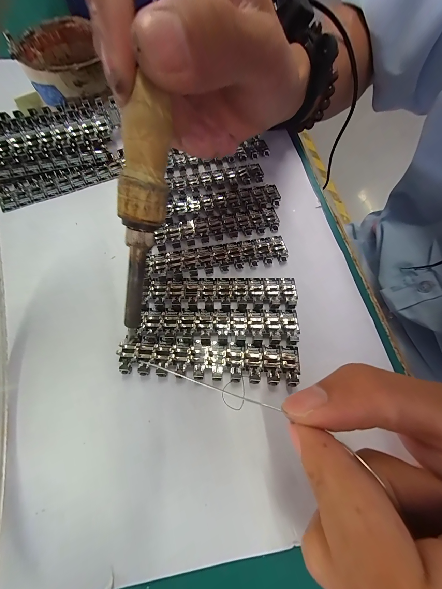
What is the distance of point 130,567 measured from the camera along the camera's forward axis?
11.0 centimetres

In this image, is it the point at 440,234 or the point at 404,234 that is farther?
the point at 404,234

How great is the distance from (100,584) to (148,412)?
0.236 ft

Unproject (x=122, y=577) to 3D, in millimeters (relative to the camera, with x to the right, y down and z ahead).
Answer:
(-46, 131, 109)

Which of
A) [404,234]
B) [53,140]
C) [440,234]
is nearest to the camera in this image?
[53,140]

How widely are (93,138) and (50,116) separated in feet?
0.149

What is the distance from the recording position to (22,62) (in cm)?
18.6

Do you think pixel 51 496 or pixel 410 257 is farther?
pixel 410 257

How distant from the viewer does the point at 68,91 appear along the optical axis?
0.196m

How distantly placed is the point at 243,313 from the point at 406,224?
268 millimetres

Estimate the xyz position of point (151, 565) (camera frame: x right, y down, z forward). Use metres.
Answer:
(-0.032, 0.127, 0.110)

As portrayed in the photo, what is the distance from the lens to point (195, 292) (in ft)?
0.536

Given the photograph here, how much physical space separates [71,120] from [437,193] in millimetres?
360

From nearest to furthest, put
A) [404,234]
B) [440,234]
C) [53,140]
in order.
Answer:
[53,140] < [440,234] < [404,234]

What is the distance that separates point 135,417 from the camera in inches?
5.37

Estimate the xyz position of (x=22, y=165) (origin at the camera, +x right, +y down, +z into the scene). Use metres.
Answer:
(-0.161, -0.105, 0.190)

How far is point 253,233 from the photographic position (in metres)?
0.185

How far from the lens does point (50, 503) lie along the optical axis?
0.393ft

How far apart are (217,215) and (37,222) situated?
146 millimetres

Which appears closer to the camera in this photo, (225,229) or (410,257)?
(225,229)

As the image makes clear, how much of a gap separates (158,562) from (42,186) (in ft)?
0.848

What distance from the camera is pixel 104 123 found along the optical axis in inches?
7.81

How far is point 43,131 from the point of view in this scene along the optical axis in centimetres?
19.0
